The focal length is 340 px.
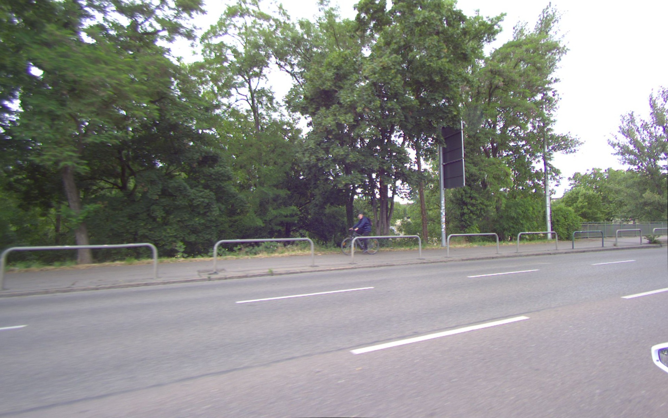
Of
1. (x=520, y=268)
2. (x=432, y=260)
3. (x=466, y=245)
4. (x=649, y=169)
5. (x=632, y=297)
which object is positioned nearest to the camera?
(x=632, y=297)

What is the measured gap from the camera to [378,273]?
937cm

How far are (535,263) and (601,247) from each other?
32.4 feet

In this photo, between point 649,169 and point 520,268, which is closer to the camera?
point 520,268

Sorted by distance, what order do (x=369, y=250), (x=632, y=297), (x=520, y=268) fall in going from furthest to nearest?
1. (x=369, y=250)
2. (x=520, y=268)
3. (x=632, y=297)

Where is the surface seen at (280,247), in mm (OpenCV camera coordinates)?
(-2438, 1484, 14804)

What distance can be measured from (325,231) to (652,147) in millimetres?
41068

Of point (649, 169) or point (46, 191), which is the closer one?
point (46, 191)

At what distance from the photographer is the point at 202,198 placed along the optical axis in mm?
15069

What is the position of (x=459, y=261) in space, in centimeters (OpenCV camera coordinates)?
(434, 167, 1209)

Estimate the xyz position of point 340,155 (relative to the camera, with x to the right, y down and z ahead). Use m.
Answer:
(0.17, -2.13, 13.49)

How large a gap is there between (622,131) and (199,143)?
54.2 metres

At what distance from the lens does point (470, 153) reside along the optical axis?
834 inches

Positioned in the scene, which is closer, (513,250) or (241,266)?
(241,266)

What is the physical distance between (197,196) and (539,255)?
562 inches

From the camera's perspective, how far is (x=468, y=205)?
20.5 metres

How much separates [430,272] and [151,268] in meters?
8.04

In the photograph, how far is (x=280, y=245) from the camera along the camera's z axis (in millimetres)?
15555

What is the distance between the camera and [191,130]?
606 inches

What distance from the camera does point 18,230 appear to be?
74.0 feet

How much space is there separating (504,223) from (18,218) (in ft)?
107

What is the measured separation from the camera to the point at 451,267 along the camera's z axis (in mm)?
10133

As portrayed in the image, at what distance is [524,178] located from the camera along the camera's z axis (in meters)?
24.5
